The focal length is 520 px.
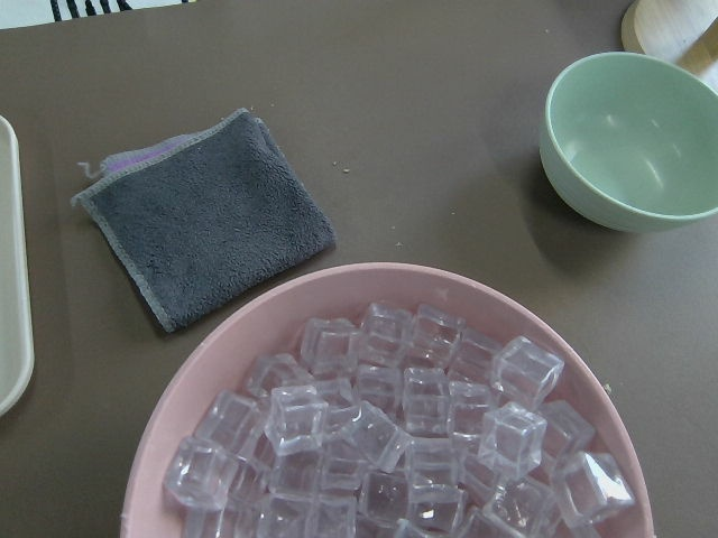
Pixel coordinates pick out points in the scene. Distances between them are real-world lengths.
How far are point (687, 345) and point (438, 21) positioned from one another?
0.315 meters

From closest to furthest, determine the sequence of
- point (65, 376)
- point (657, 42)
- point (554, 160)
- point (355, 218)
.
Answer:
1. point (65, 376)
2. point (554, 160)
3. point (355, 218)
4. point (657, 42)

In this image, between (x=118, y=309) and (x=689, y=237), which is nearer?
(x=118, y=309)

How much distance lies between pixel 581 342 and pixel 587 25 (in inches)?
11.46

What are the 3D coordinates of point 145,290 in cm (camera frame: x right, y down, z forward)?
(-12.9, 1.4, 31.0)

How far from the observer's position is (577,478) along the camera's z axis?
212 millimetres

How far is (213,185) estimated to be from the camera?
34.8 centimetres

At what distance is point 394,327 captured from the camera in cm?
25.7

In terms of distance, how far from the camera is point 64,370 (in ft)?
0.985

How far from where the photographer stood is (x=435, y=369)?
253 millimetres

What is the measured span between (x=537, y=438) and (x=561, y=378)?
0.030 meters

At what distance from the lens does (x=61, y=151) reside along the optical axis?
0.359 meters

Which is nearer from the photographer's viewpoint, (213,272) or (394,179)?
(213,272)

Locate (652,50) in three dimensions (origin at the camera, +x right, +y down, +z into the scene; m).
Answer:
(0.242, -0.180, 0.429)

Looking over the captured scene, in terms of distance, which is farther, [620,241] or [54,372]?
[620,241]

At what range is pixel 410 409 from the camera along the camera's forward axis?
0.247 metres

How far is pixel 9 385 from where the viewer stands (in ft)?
0.961

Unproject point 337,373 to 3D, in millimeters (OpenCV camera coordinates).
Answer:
(-11, 52, 253)

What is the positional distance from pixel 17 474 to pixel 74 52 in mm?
303

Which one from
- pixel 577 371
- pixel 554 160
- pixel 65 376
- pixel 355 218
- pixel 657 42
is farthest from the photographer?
pixel 657 42

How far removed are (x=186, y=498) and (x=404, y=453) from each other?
9.6 cm

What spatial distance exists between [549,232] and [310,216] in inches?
6.58

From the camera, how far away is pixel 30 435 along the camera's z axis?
285mm
